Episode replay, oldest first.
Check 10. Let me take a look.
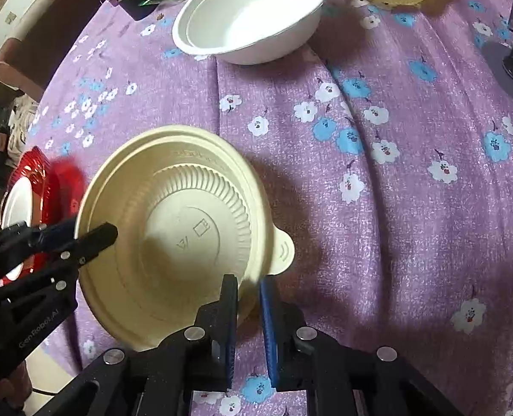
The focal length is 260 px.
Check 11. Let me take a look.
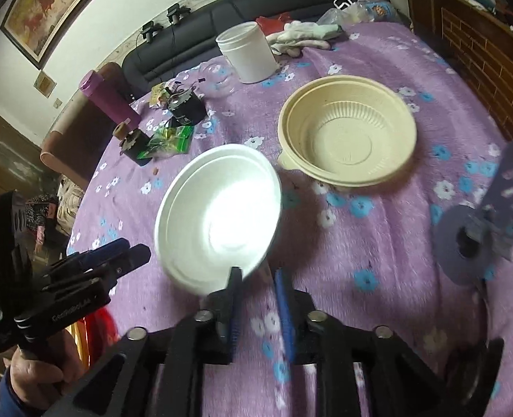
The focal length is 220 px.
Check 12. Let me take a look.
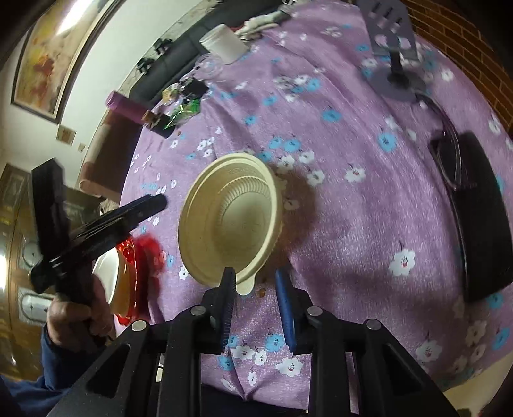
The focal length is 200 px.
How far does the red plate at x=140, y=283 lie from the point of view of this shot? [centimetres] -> 30.1 cm
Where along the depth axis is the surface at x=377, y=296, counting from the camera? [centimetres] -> 13.9 cm
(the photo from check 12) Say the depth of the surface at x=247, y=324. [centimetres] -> 20.0 cm
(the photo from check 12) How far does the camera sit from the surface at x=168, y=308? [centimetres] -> 28.7 cm
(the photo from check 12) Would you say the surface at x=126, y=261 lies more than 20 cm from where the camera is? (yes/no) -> yes
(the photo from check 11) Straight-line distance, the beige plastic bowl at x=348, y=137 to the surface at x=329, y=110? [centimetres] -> 4.4 cm
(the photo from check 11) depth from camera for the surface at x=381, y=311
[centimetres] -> 15.6 cm
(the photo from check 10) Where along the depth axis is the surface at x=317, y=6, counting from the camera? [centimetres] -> 14.1 cm
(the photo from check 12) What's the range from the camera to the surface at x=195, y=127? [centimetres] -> 39.1 cm
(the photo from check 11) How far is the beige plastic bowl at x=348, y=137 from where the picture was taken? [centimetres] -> 24.0 cm
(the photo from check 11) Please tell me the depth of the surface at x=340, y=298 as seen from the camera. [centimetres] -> 17.8 cm
